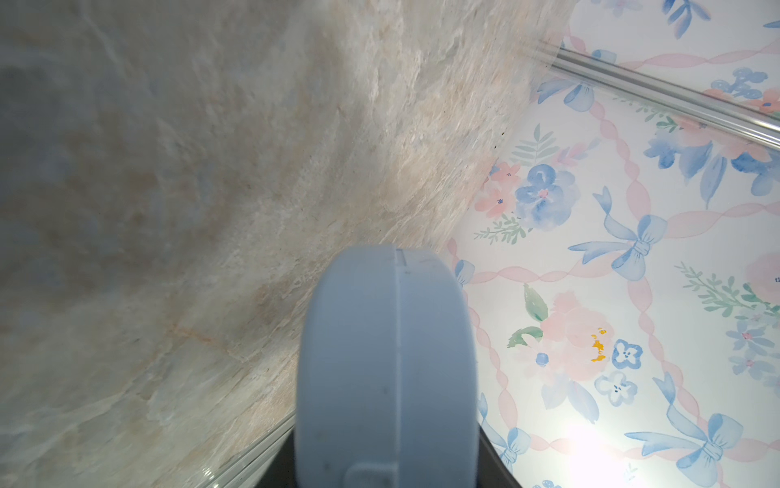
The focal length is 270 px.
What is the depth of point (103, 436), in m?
0.11
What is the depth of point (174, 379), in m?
0.13
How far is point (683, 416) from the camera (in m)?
0.57
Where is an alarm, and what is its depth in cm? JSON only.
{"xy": [388, 358], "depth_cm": 5.6}
